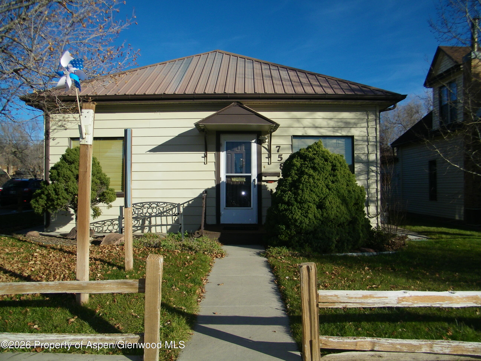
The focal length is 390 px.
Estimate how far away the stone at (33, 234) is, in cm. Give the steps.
Edge pixels: (25, 234), (39, 234)
Physical size ≈ 29.5 cm
Size in the image = 39 - 25 = 14 px
Distance from the camera = focal length × physical size / size in the image = 390 × 29.5 / 14 = 821.8 cm
